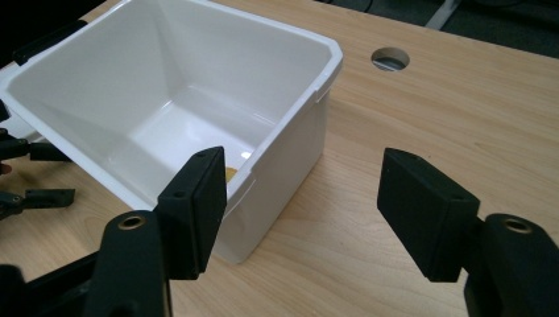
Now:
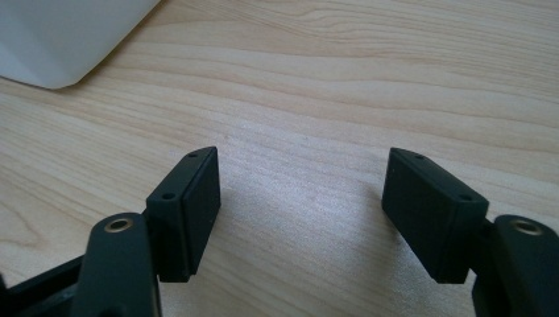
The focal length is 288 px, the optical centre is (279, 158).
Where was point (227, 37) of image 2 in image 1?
[320, 236]
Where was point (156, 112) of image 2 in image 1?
[279, 285]
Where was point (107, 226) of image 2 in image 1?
on the gripper
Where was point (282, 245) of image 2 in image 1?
out of view
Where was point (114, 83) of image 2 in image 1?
[258, 259]
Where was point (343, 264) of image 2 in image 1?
out of view
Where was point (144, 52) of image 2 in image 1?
[274, 238]
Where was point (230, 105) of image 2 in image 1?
[318, 289]
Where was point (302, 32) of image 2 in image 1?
[365, 240]
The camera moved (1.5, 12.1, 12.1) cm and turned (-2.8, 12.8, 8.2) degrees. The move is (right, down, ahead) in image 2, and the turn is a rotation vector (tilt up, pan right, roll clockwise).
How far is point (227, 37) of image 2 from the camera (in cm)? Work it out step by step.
Same point in image 1: (320, 236)
Lens distortion: small
Without the rotation = (320, 236) rotated by (2.8, -12.8, -8.2) degrees = (265, 218)
Disparity in y = 218 - 37 = 181 px
Pixels from centre = 218 - 158 = 60 px
Depth = (focal length * move down - pixels from centre * move ahead) / disparity = (288 * 12.1 - 60 * 12.1) / 181 = (3484.8 - 726) / 181 = 2758.8 / 181 = 15.2 cm
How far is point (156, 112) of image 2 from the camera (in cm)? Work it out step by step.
Same point in image 1: (279, 285)
Lens distortion: small
Without the rotation = (279, 285) rotated by (2.8, -12.8, -8.2) degrees = (232, 274)
Disparity in y = 274 - 112 = 162 px
Pixels from centre = 274 - 158 = 116 px
Depth = (focal length * move down - pixels from centre * move ahead) / disparity = (288 * 12.1 - 116 * 12.1) / 162 = (3484.8 - 1403.6) / 162 = 2081.2 / 162 = 12.8 cm
